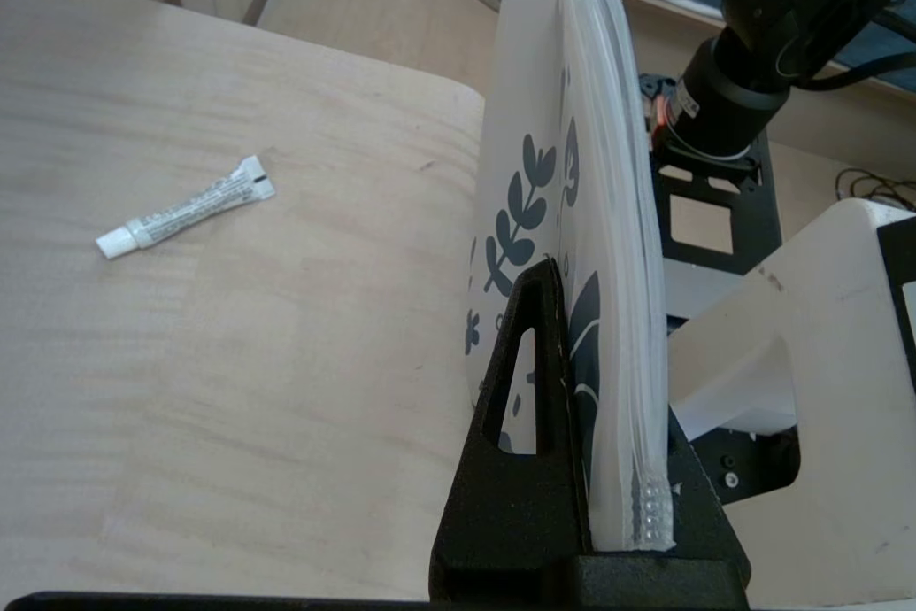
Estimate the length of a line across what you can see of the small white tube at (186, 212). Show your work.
Real span ~ 7.6 cm
Endpoints: (103, 254), (266, 173)
Apparent span = sqrt((266 - 103)**2 + (254 - 173)**2) = 182 px
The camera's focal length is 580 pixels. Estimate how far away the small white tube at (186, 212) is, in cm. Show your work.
Depth = focal length * real span / apparent span = 580 * 7.6 / 182 = 24.2 cm
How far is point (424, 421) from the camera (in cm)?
24.9
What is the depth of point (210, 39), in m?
0.304
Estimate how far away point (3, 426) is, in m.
0.205
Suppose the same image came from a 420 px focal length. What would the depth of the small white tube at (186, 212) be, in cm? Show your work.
Depth = focal length * real span / apparent span = 420 * 7.6 / 182 = 17.5 cm
